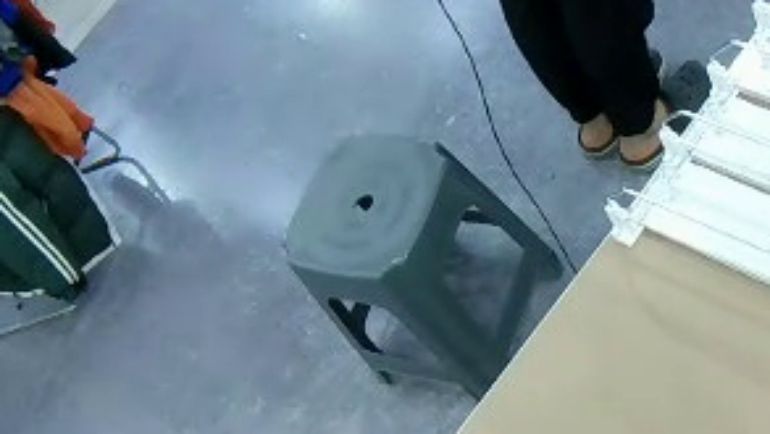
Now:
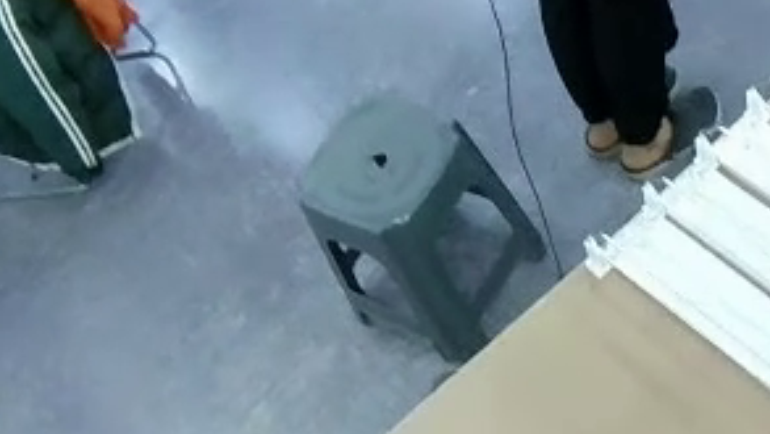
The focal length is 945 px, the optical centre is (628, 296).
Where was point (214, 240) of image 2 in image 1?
[216, 332]
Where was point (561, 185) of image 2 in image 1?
[564, 194]
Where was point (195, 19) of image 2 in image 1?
[156, 117]
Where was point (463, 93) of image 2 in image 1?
[443, 123]
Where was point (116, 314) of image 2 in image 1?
[131, 429]
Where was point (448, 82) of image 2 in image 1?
[425, 116]
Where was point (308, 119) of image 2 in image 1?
[287, 187]
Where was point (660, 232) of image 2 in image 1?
[690, 178]
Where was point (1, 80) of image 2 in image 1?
out of view
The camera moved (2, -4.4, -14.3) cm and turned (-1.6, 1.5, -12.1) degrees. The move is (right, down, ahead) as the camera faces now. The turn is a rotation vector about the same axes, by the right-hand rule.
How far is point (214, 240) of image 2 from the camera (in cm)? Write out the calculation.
Match in image 1: (216, 332)
Lens distortion: too large to triangulate
Depth ≈ 210.4 cm
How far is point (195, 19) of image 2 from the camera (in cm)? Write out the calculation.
Match in image 1: (156, 117)
Lens distortion: too large to triangulate
Depth ≈ 251.7 cm
